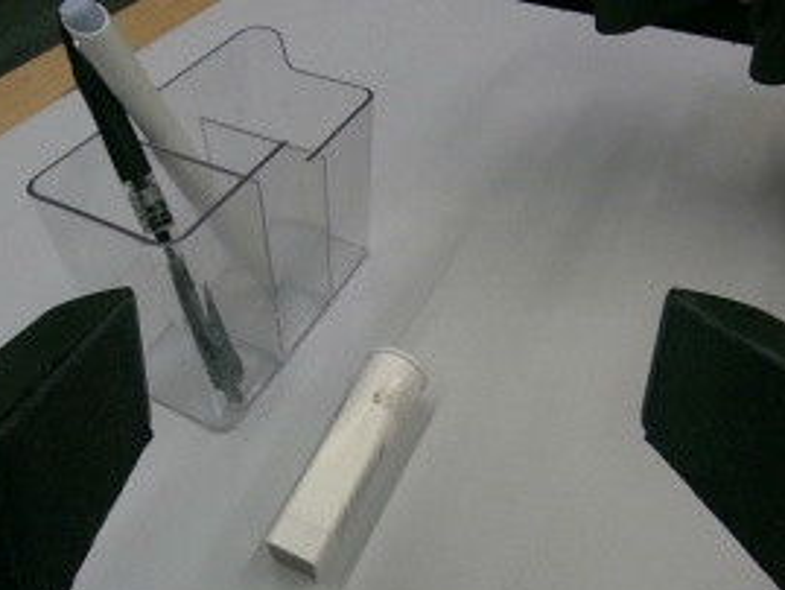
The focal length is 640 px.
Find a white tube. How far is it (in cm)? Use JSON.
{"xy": [304, 535], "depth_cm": 20.8}
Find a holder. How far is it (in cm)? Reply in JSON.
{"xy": [269, 200], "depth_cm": 21.4}
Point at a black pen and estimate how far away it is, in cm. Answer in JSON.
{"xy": [223, 360], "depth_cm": 23.1}
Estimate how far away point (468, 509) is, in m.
0.234
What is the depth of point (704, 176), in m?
0.356
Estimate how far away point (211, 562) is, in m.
0.224
